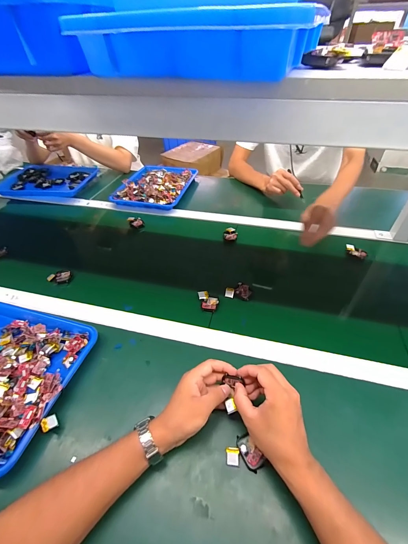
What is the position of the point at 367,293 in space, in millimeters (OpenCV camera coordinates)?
(522, 70, 819)

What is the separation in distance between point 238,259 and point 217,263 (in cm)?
11.3

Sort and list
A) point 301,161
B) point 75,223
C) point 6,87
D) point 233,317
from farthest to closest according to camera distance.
point 75,223, point 301,161, point 233,317, point 6,87

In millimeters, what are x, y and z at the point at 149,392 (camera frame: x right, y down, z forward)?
(-97, 212, 451)

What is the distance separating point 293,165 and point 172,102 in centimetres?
83.0

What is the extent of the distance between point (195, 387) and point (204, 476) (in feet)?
0.386

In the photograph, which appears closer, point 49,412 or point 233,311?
point 49,412

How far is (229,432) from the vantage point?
40.0cm

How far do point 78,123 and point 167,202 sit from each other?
0.557 meters

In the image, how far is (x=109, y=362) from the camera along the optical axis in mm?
477

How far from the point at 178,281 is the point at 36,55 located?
3.652 ft

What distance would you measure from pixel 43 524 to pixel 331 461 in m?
0.378

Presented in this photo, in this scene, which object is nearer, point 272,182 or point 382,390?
point 382,390

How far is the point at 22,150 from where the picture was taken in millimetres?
1162

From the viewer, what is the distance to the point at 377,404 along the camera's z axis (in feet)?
1.362

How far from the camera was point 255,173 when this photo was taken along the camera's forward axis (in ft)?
3.096

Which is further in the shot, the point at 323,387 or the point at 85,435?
the point at 323,387

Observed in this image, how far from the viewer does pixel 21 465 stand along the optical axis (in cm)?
36.7

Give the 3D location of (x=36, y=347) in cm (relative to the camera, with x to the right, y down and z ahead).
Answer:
(-30.5, 13.8, 46.6)

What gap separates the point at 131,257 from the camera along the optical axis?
126.0cm

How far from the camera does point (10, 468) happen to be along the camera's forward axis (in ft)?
1.146

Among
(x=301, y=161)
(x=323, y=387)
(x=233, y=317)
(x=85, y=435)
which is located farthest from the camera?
(x=301, y=161)

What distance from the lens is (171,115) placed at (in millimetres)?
271
